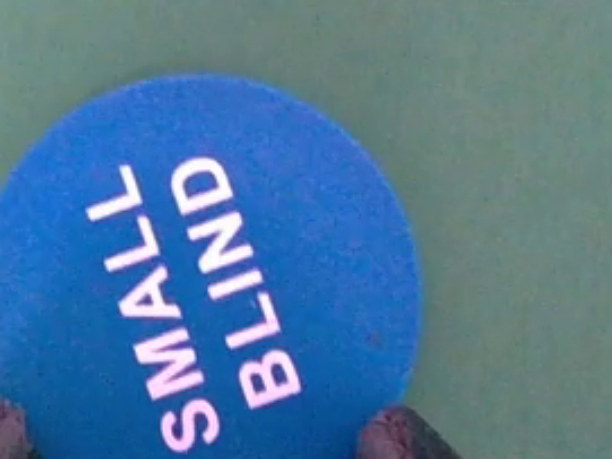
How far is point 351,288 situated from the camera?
0.096 metres

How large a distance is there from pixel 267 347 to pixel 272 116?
0.080ft

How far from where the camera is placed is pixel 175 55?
0.319ft

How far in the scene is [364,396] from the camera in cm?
9.6

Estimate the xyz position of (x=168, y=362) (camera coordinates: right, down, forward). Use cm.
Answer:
(-1.4, 1.4, 9.3)

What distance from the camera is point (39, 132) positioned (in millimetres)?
95

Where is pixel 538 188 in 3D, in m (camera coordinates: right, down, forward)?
(0.026, -0.005, 0.103)

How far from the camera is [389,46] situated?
100mm

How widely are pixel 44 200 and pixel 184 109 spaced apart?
18 millimetres

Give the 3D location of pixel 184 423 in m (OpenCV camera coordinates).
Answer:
(-0.013, 0.020, 0.093)

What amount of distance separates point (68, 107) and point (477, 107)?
0.151ft

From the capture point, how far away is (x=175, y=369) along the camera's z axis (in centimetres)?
9.3

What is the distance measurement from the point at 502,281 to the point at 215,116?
3.7 centimetres

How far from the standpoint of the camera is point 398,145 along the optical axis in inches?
3.97

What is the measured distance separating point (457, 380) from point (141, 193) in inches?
1.59

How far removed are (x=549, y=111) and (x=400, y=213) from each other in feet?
0.072

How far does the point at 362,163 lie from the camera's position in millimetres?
96

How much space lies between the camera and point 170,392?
93mm
